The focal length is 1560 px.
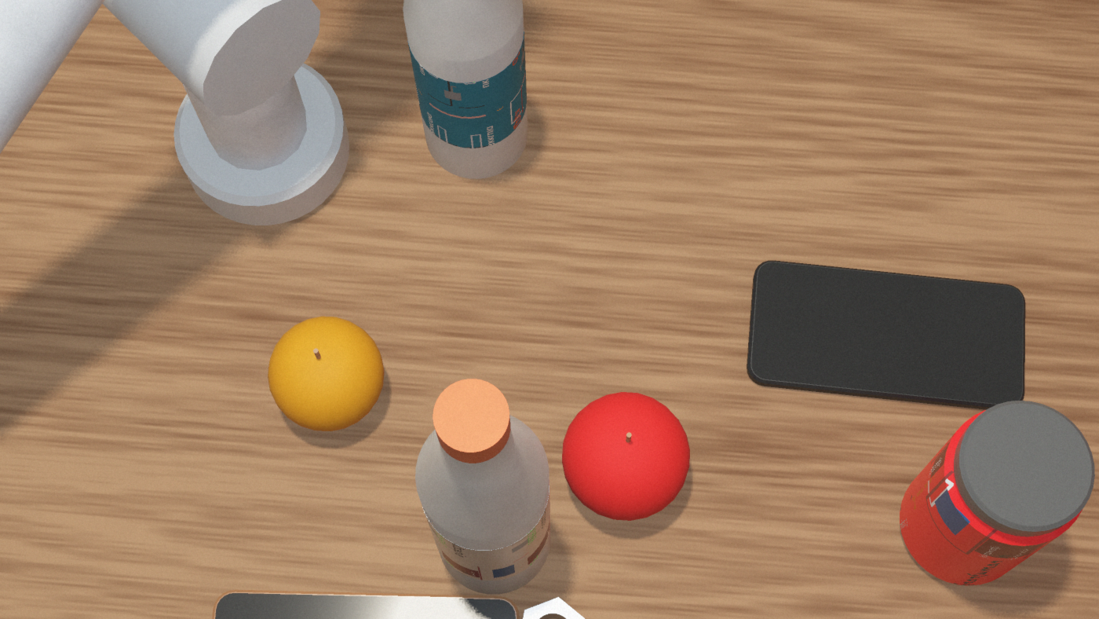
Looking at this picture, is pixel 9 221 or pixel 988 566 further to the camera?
pixel 9 221

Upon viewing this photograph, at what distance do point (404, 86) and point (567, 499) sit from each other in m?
0.27

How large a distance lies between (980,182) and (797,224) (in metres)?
0.11

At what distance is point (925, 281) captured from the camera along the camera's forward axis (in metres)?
0.87

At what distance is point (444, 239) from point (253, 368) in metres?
0.13

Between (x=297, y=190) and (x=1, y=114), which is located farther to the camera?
(x=297, y=190)

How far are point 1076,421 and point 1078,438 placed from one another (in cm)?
14.3

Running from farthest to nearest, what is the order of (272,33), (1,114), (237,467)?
1. (237,467)
2. (272,33)
3. (1,114)

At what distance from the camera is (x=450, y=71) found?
0.79m

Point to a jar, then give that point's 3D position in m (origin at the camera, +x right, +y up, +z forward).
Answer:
(997, 492), at (0.202, -0.083, 0.706)

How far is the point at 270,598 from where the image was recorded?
81.1 centimetres

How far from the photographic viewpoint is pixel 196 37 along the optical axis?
28.28 inches

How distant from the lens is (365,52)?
36.65 inches

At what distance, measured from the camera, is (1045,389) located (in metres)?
0.86

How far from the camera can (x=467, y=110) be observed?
82.2 cm

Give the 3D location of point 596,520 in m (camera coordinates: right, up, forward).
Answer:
(0.025, -0.112, 0.833)

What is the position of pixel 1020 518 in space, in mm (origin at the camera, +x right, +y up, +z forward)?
(211, -94, 702)

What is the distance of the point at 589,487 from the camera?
0.79 meters
